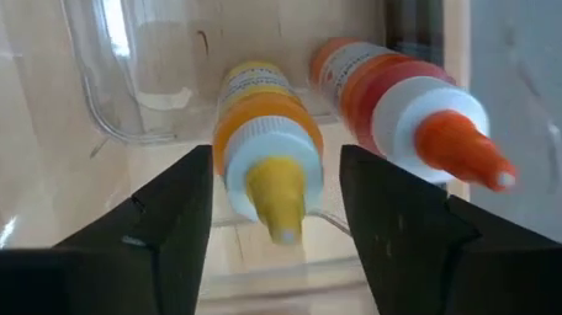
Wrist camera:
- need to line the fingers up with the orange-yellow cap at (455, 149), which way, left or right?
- right
